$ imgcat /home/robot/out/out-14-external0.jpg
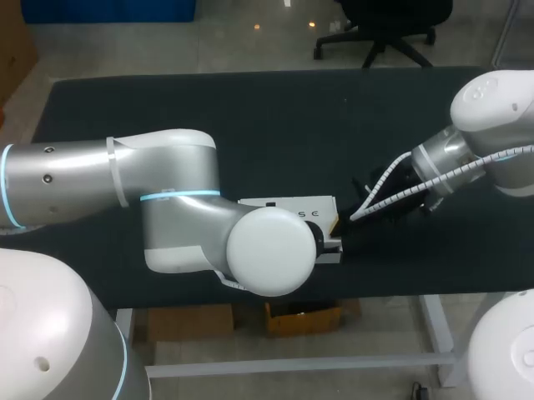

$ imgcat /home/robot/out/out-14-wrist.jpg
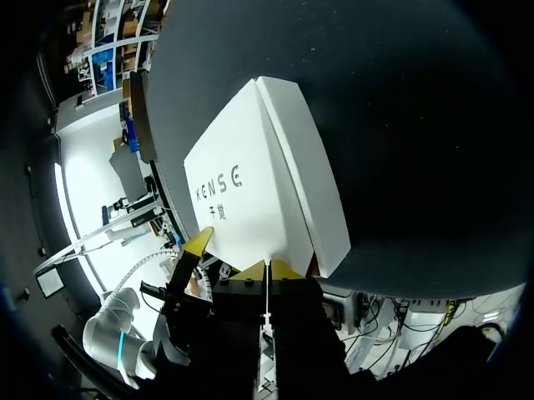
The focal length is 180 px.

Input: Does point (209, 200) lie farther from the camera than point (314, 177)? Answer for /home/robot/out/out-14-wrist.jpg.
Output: Yes
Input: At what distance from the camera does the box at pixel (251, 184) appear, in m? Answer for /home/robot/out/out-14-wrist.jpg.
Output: 0.107 meters
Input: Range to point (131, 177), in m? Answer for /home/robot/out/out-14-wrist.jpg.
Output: 2.250 meters
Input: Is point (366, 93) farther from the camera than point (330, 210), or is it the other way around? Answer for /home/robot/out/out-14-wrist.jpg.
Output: Point (330, 210)
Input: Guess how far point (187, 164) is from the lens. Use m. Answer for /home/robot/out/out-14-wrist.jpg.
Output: 0.212 meters
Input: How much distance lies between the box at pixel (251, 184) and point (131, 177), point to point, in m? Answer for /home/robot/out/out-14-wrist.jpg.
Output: 3.130 meters
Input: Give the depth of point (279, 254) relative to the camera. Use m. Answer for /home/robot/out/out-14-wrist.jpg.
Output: 0.103 meters
